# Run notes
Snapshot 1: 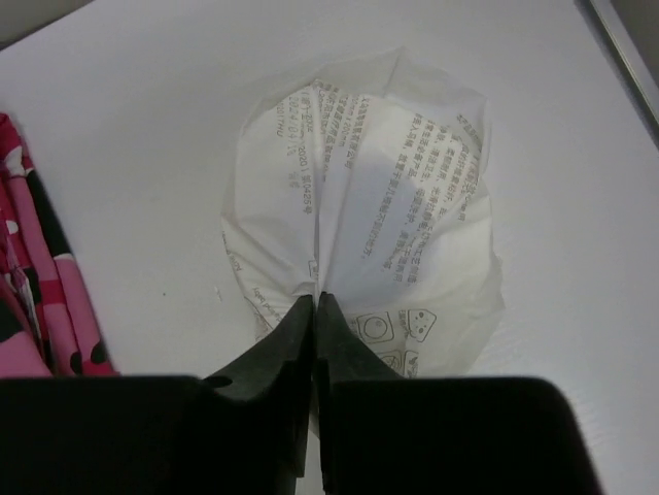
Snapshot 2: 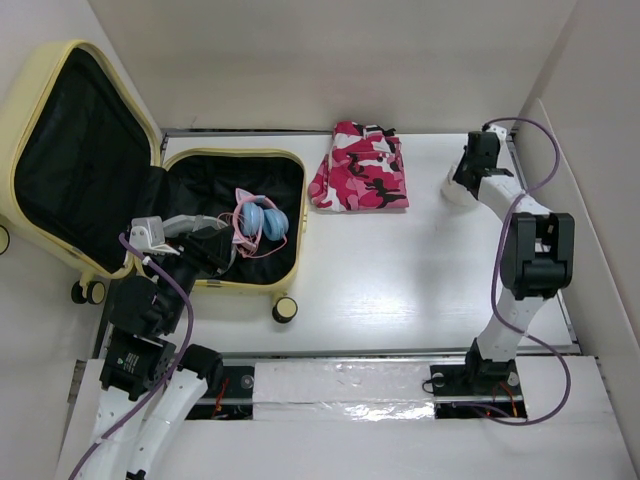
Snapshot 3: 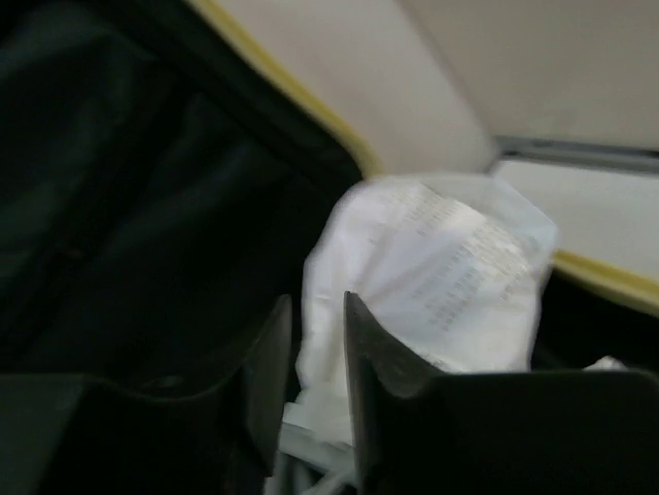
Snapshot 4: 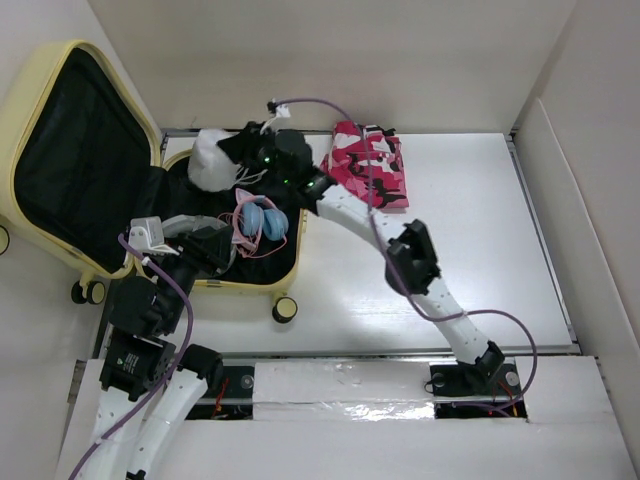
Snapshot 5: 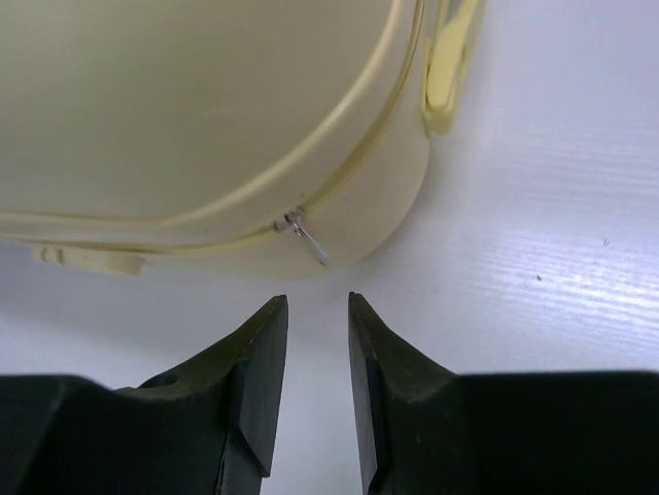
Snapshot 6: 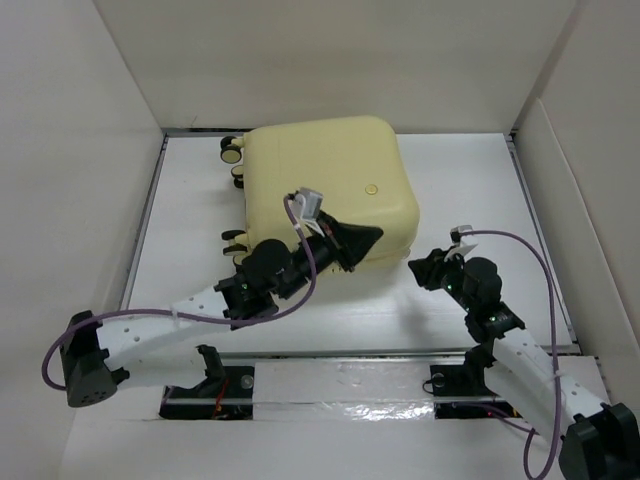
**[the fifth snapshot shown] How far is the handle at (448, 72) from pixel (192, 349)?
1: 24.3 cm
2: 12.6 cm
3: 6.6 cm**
1

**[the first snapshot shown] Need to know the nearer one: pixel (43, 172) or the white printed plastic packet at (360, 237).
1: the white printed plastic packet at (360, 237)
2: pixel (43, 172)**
1

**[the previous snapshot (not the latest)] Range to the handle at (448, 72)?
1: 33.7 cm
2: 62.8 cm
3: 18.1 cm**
3

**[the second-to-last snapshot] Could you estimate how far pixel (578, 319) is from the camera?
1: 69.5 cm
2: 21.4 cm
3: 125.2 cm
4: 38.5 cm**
2

